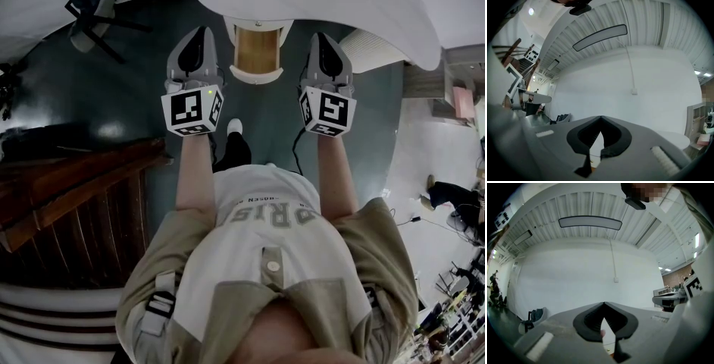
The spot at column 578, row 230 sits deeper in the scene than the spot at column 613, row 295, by 20.1 cm.
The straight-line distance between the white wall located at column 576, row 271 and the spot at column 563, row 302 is 57.8 cm.
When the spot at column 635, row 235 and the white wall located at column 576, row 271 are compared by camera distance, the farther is the spot at column 635, row 235.
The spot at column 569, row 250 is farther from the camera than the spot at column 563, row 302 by 33.1 cm.
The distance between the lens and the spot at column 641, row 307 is 86.4 cm.
